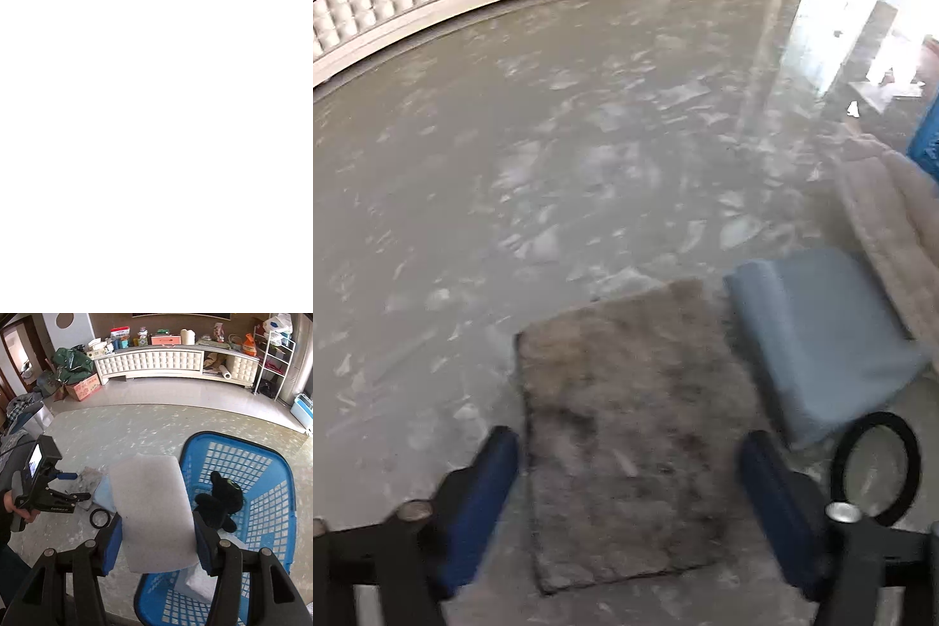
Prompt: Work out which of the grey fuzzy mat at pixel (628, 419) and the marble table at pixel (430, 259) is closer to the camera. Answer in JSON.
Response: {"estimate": "grey fuzzy mat"}

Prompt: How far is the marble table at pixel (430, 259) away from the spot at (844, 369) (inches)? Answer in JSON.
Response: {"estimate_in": 6.8}

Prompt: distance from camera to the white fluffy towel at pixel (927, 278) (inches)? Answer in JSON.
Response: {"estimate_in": 5.7}

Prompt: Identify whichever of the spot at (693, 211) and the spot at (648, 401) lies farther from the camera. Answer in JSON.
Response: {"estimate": "spot at (693, 211)"}

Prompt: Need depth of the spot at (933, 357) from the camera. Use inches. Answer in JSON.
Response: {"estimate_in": 5.3}

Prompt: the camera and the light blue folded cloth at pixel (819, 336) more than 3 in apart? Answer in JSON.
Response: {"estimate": true}

